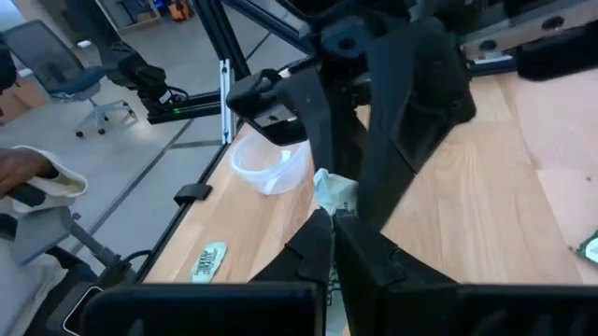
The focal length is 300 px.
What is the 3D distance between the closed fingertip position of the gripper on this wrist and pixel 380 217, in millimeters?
23

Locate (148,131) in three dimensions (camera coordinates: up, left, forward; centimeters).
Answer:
(37.4, 148.9, 292.9)

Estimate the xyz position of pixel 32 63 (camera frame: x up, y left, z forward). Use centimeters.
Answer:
(104.3, 263.1, 293.4)

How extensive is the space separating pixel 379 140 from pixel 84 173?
3.20 m

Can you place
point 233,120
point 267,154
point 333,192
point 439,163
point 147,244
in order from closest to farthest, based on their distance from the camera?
point 333,192
point 439,163
point 267,154
point 233,120
point 147,244

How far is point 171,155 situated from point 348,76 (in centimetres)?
247.6

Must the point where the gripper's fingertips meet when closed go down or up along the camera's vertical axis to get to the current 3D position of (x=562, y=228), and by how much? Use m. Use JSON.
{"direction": "down", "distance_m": 0.031}

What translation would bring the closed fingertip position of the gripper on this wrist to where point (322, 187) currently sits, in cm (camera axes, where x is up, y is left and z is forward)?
(1.2, 0.2, 0.7)

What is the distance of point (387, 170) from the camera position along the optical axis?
118 mm

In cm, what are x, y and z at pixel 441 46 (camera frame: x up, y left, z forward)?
(4.6, -5.2, 11.2)

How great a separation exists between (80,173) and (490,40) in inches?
129.21

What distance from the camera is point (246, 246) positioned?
0.35 metres

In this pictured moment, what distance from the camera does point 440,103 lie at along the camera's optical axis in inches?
5.20

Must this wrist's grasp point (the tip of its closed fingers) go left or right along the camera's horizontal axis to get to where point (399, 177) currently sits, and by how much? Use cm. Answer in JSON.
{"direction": "right", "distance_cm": 2.9}

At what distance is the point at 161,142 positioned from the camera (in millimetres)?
2650

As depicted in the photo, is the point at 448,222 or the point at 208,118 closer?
the point at 448,222

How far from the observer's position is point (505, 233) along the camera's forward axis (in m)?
0.27

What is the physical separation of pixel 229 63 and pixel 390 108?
483 mm

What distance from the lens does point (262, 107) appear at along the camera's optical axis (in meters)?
0.19

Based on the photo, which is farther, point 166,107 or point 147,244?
point 147,244

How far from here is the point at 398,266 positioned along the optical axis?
65 millimetres

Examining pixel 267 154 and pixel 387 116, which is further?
pixel 267 154

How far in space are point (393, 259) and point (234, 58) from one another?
21.37 inches

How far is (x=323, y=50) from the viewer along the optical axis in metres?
0.15

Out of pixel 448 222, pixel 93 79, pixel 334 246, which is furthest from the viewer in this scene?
pixel 93 79

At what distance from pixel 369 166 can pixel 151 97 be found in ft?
2.18

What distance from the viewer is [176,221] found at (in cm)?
42.1
